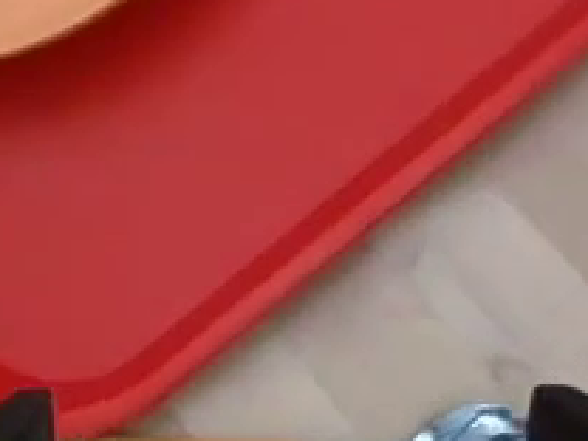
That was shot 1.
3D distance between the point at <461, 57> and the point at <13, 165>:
177 millimeters
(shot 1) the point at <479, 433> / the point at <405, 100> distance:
125 millimeters
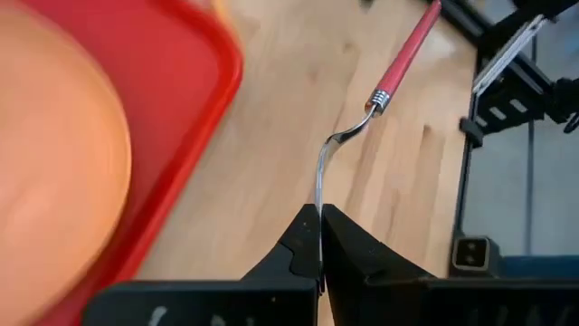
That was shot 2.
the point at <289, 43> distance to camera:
377 millimeters
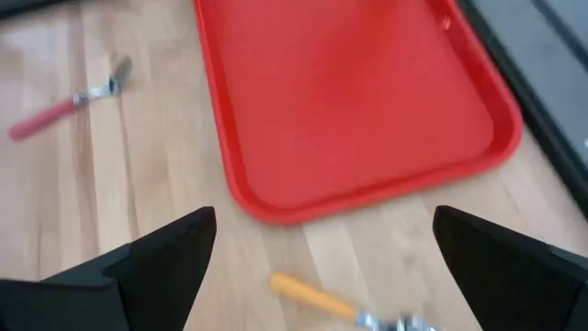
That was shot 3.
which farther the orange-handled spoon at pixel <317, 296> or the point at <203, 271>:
The orange-handled spoon at pixel <317, 296>
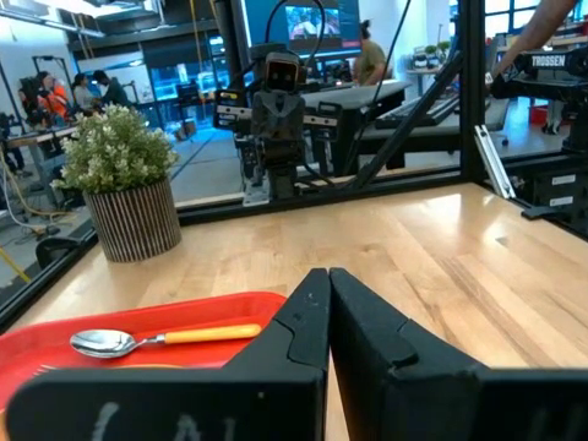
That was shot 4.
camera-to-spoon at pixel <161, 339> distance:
402 millimeters
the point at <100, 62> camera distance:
5224 millimeters
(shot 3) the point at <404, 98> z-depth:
389 millimeters
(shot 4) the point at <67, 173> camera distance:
592 millimeters
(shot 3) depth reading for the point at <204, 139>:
387 millimeters
